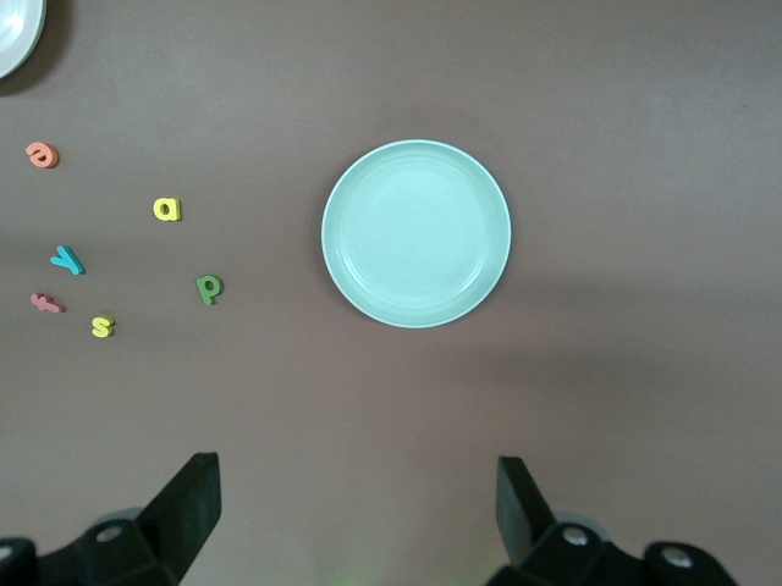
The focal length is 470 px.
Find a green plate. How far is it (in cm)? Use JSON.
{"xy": [417, 232], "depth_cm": 51.5}
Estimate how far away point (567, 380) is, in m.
0.565
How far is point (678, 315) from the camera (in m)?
0.543
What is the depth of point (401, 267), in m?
0.525
